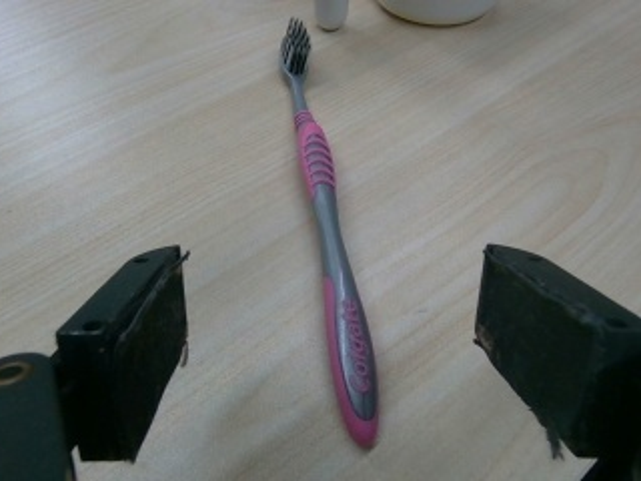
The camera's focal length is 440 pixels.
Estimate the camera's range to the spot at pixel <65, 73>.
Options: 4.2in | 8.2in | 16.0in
8.2in
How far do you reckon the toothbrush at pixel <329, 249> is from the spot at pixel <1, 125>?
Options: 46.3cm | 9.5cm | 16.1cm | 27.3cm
16.1cm
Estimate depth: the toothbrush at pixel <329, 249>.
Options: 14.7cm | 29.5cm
14.7cm
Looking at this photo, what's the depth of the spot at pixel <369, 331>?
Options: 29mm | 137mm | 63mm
137mm
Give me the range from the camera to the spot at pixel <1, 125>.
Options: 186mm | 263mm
186mm
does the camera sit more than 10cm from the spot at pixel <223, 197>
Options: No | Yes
Yes
